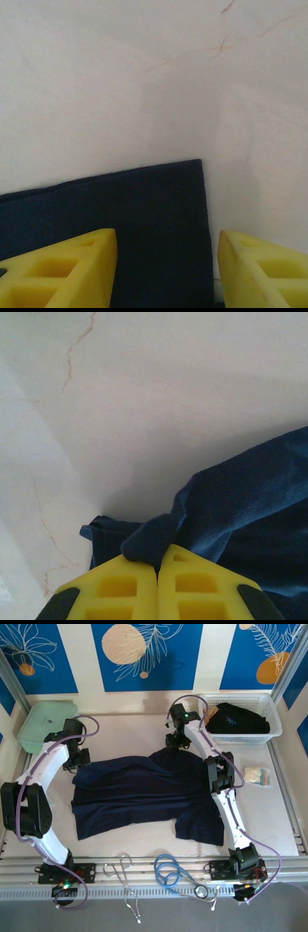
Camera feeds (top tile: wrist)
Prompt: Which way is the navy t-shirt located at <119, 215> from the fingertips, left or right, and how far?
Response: left by 18 mm

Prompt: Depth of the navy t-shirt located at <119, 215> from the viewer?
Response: roughly 98 mm

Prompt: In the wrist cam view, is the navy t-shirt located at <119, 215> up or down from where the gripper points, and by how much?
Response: up by 6 mm

